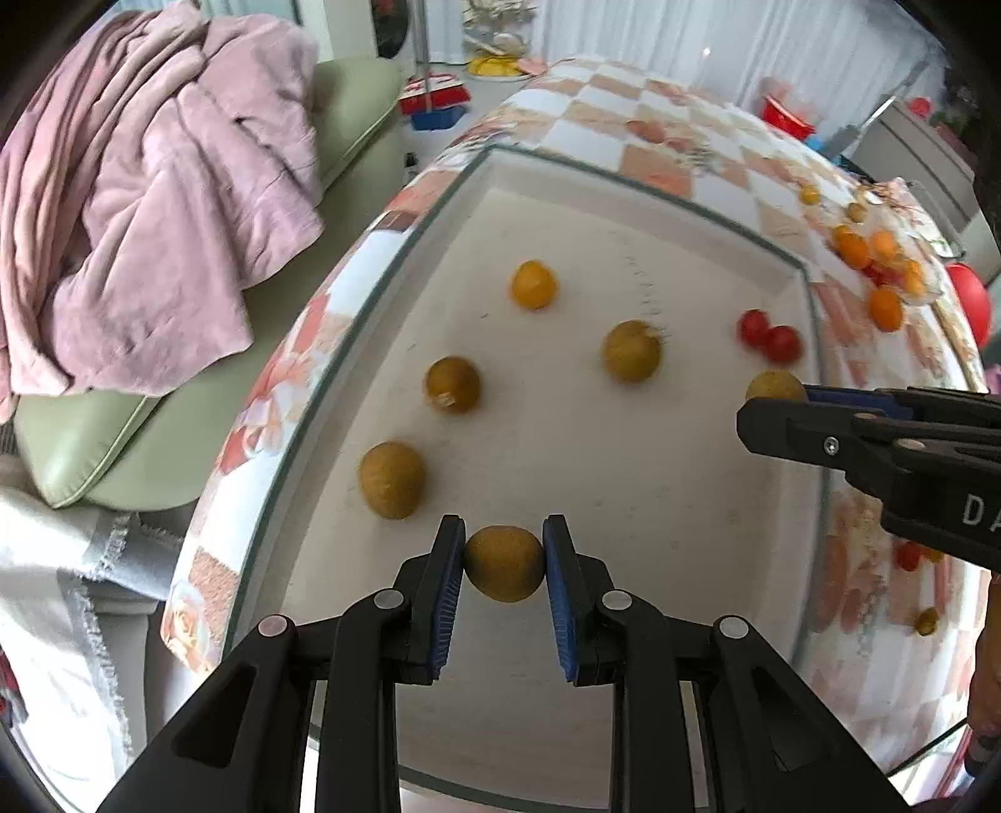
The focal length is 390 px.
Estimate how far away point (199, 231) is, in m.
0.276
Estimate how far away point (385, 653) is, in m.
0.065
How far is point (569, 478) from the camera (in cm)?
15.3
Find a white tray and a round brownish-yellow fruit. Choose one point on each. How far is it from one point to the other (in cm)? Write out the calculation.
White tray: pixel (700, 526), depth ≈ 14.8 cm
Round brownish-yellow fruit: pixel (391, 469), depth ≈ 12.9 cm
Difference in the image plane ≈ 12.7 cm
Depth difference = 14.8 − 12.9 = 1.9 cm
Distance = √(difference in the image plane² + depth difference²) = √(12.7² + 1.9²) = 12.8 cm
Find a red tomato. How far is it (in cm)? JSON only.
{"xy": [752, 328], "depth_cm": 17.1}
